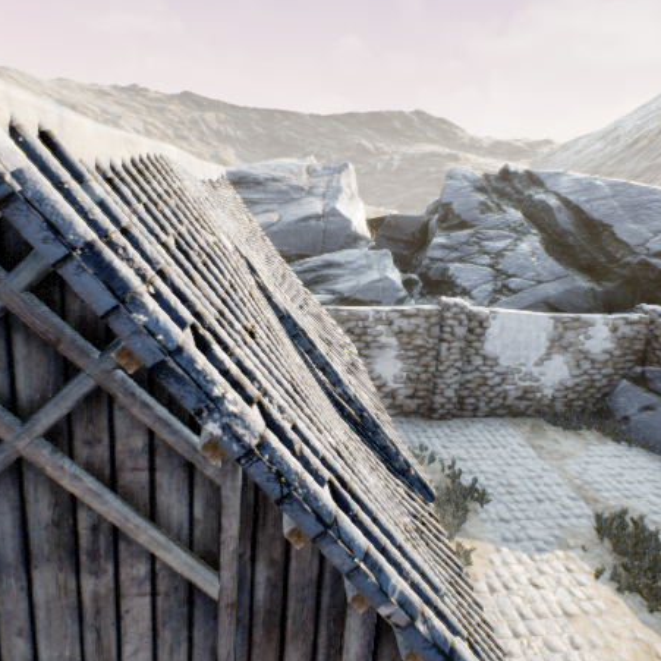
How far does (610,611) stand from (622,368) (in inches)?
307

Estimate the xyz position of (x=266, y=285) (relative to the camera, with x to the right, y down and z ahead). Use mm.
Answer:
(-525, -386, 3847)

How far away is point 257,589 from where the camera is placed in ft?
7.40

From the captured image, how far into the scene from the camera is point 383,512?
2649mm

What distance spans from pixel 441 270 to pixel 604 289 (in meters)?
5.48

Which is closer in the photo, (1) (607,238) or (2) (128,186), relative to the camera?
(2) (128,186)

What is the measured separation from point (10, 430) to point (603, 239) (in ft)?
61.8

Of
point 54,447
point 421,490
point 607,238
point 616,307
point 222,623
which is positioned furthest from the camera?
point 607,238

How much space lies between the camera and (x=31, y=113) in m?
1.50

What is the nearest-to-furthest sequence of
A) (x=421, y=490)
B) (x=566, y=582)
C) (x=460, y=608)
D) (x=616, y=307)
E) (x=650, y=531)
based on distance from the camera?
(x=460, y=608) → (x=421, y=490) → (x=566, y=582) → (x=650, y=531) → (x=616, y=307)

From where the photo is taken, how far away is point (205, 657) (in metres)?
2.33

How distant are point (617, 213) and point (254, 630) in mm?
19064

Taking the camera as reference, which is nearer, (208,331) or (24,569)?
(208,331)

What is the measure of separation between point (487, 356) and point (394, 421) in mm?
2999

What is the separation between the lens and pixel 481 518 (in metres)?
9.13

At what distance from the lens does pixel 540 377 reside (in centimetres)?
1290

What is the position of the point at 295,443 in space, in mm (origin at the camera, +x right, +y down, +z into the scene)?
(-131, 421, 1831)

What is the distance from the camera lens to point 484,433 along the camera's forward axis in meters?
12.2

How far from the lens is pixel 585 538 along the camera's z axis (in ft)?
28.8

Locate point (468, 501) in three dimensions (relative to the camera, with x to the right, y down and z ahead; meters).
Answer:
(2.69, 3.29, 9.35)

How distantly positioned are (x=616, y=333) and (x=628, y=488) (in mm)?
4418

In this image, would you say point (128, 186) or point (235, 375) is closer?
point (235, 375)

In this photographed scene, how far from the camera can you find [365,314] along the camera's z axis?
11.7 meters
